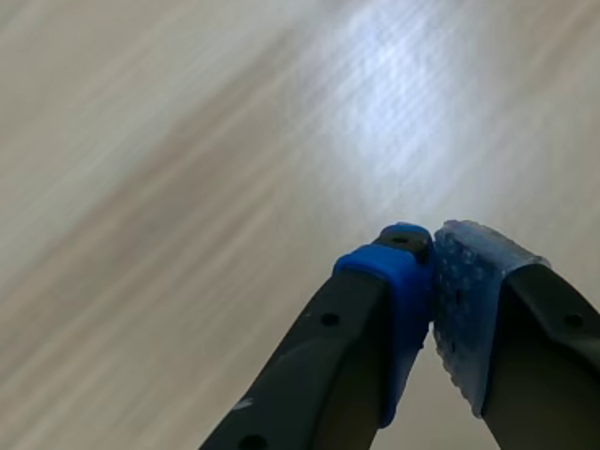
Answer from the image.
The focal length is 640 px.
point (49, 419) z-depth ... 17.9 cm.
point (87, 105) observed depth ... 21.9 cm.
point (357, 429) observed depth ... 10.5 cm.
